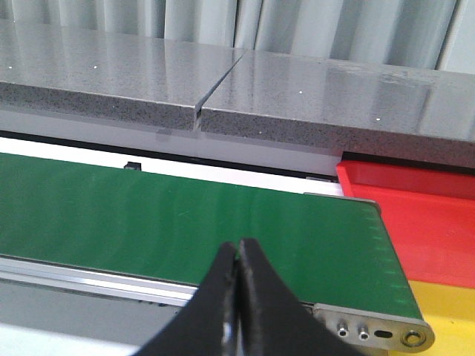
Estimate the sideways and vertical offset of the yellow tray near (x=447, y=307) from the gripper's line of sight. Roughly is fine.
=> Right: 19 cm; down: 16 cm
The yellow tray is how far from the camera? Roughly is fine.
=> 34 cm
